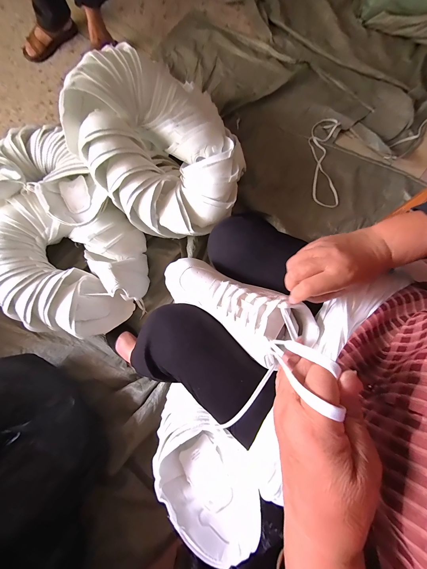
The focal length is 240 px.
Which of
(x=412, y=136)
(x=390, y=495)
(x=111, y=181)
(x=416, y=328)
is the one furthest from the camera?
(x=412, y=136)

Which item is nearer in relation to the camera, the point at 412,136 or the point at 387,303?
the point at 387,303

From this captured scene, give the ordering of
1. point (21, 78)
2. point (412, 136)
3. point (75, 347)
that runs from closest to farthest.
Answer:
point (75, 347), point (412, 136), point (21, 78)

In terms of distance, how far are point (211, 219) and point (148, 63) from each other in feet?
1.46

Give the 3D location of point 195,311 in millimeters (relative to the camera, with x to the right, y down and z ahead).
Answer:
(-30, 43, 379)

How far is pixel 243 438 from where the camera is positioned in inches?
14.32

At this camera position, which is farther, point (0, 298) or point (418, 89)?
point (418, 89)

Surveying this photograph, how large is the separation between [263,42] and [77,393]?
62.61 inches

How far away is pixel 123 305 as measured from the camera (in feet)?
2.64

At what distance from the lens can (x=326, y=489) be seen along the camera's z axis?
158 millimetres

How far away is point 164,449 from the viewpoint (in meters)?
0.47

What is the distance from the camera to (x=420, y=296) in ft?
1.04

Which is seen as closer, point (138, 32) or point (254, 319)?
point (254, 319)

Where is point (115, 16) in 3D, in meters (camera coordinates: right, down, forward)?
(-0.479, -1.305, 1.151)

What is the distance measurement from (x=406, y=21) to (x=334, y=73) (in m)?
0.34

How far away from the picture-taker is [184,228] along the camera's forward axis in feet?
2.30

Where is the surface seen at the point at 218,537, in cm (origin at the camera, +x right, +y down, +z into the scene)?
(0.9, 44.4, 41.3)

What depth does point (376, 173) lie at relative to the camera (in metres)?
0.94

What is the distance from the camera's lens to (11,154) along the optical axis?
818 mm

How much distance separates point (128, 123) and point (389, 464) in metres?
0.86

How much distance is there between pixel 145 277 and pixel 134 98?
1.654 ft

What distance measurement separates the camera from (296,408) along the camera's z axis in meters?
0.18

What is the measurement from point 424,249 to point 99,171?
2.582 feet
